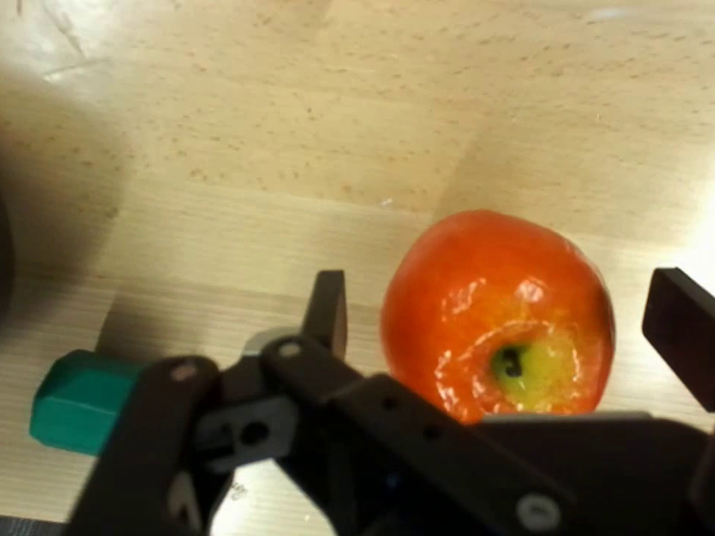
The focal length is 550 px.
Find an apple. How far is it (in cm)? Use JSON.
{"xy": [498, 311], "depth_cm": 15.9}
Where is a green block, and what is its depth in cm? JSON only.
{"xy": [85, 389], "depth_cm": 21.4}
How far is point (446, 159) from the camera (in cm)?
23.0
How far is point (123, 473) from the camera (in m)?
0.08
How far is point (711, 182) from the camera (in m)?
0.23
